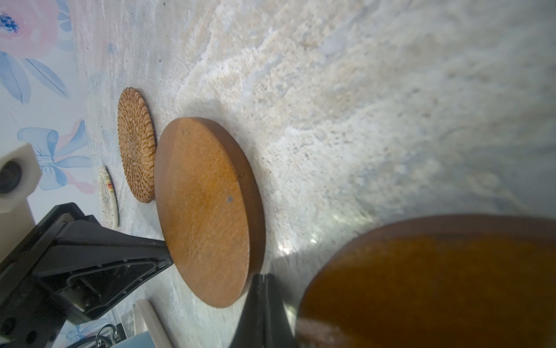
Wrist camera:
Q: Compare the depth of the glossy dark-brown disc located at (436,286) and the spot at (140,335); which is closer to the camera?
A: The glossy dark-brown disc located at (436,286).
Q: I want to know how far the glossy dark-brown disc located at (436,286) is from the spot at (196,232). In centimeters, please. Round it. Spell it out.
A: Eleven centimetres.
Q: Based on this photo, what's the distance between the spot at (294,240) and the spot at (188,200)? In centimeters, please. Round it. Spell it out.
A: Seven centimetres.
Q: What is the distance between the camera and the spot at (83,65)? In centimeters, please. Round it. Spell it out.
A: Thirty-four centimetres.
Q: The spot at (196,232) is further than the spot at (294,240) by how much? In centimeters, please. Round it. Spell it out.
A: Three centimetres.
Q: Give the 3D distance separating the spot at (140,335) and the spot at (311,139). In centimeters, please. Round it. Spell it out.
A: Thirty-one centimetres.
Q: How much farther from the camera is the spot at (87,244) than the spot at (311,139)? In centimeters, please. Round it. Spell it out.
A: Seven centimetres.
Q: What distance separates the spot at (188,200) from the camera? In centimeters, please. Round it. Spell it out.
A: Twelve centimetres.
